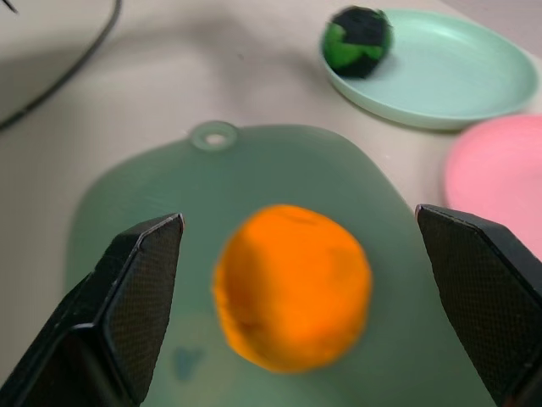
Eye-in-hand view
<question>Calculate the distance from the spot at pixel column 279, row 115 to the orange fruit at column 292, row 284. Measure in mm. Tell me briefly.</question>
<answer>189 mm or so.</answer>
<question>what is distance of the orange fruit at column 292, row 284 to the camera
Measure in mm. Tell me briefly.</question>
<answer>Depth: 130 mm.</answer>
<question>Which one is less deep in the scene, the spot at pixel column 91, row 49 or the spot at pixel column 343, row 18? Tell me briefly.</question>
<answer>The spot at pixel column 343, row 18.</answer>
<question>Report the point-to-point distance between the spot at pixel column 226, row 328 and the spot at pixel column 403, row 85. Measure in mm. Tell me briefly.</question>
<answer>approx 279 mm</answer>
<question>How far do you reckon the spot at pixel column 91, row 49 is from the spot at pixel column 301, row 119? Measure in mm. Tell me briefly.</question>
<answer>About 245 mm apart.</answer>
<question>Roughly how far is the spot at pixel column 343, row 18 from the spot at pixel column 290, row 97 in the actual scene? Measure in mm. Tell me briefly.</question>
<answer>Close to 82 mm.</answer>
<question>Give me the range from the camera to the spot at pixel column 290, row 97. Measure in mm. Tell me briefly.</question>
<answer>305 mm.</answer>
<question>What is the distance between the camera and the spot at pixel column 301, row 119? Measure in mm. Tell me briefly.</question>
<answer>Approximately 284 mm.</answer>
